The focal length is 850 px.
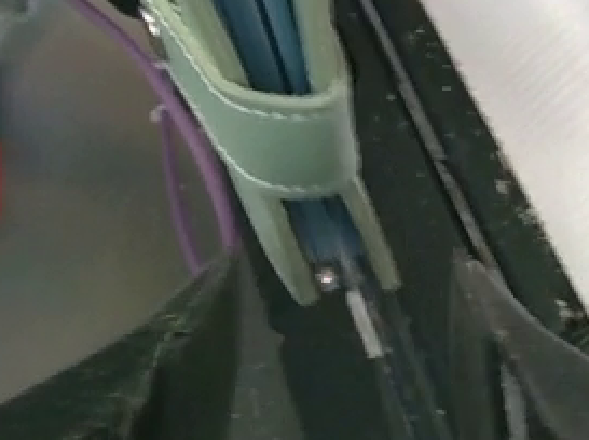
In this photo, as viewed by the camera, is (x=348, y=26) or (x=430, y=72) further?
(x=348, y=26)

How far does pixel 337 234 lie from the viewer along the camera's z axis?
0.486 ft

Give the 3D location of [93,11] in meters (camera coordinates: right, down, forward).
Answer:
(-0.148, -0.155, 0.637)

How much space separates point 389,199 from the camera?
403 millimetres

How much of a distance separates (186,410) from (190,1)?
53mm

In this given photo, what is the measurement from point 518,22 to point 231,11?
275 mm

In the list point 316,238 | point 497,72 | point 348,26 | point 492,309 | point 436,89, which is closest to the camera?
point 492,309

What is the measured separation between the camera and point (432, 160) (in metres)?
0.39

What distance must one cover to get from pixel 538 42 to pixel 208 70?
26.4 cm

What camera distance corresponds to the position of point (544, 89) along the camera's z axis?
1.134 ft

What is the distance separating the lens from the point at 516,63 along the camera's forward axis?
35.9cm

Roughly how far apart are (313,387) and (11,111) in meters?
0.45

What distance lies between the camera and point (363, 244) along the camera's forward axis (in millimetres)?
153

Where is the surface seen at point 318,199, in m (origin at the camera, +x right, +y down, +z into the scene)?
(0.004, -0.003, 0.139)

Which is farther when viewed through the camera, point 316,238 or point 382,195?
point 382,195

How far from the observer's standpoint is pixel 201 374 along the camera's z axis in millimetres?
107

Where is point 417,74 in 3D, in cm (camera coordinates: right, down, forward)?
(6.0, -7.0, 40.3)

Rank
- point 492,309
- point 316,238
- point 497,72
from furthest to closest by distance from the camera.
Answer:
point 497,72 → point 316,238 → point 492,309

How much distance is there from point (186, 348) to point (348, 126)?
0.140 feet

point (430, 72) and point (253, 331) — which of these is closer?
point (430, 72)

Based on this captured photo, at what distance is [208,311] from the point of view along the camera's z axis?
0.388ft

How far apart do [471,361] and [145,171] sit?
480mm

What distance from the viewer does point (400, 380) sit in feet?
1.24
